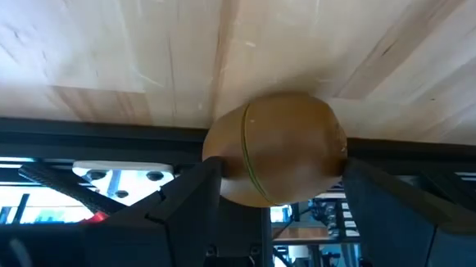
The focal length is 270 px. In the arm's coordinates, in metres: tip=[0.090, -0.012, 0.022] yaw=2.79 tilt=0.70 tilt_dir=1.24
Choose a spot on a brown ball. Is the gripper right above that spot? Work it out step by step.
Brown ball: pixel (276, 160)
Going straight down, the gripper lands at: (282, 168)
Error right in the picture: about -0.002 m
Error up in the picture: about 0.009 m
Picture right, in the arm's axes = (cos(yaw), sin(yaw)) = (cos(2.79), sin(2.79)) = (-0.939, 0.344)
Picture up, in the arm's axes = (-sin(yaw), cos(yaw)) = (-0.344, -0.939)
Move = error right * picture right + error up * picture up = -0.002 * (-0.939, 0.344) + 0.009 * (-0.344, -0.939) = (-0.001, -0.009) m
Goal = tip + move = (0.090, -0.012) + (-0.001, -0.009) = (0.089, -0.021) m
Distance to move = sqrt((-0.001)^2 + (-0.009)^2) = 0.009 m
Lined up (within 0.02 m)? 0.009 < 0.02, so yes
